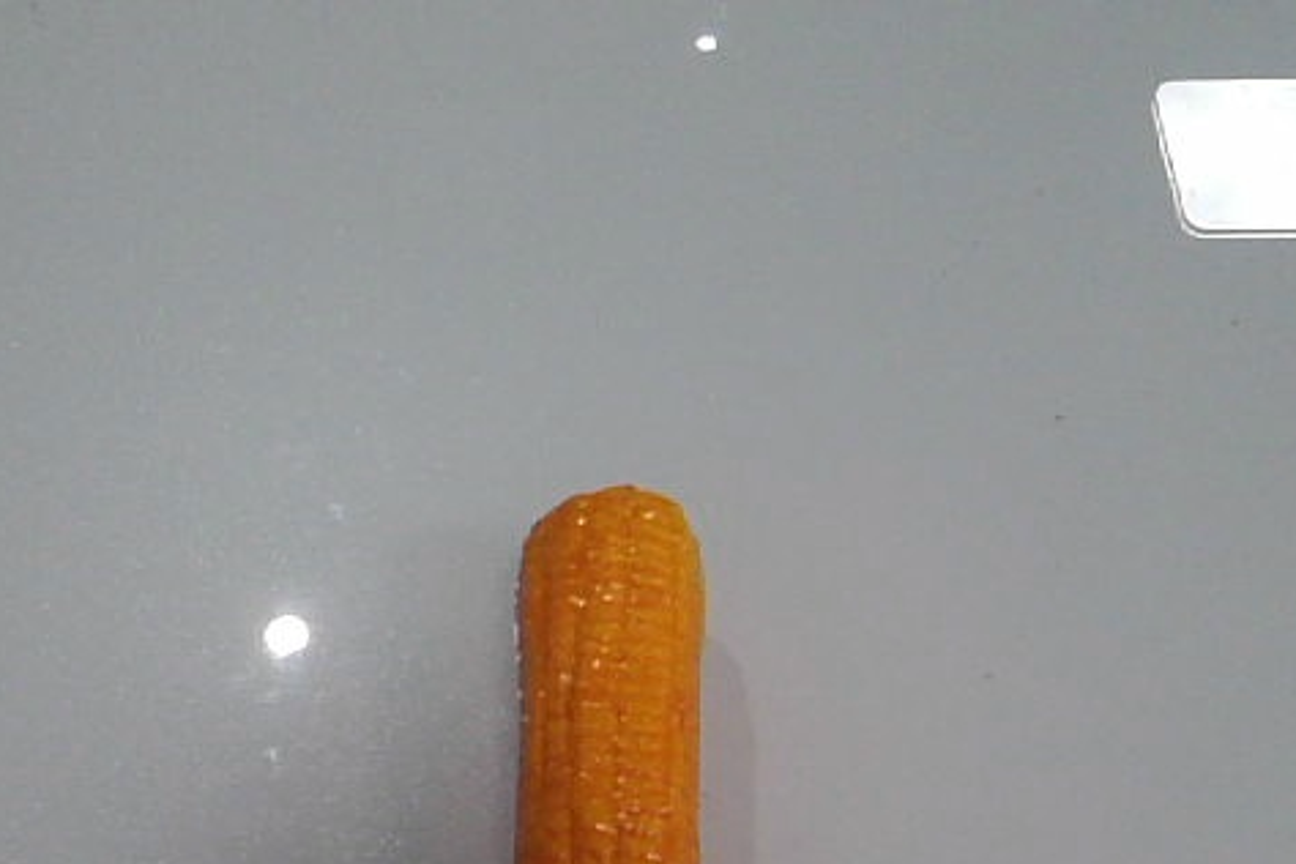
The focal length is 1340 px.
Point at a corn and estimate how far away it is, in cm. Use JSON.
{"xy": [611, 600], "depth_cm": 29.6}
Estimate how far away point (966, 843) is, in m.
0.312
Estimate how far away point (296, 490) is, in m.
0.370
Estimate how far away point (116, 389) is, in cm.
39.0
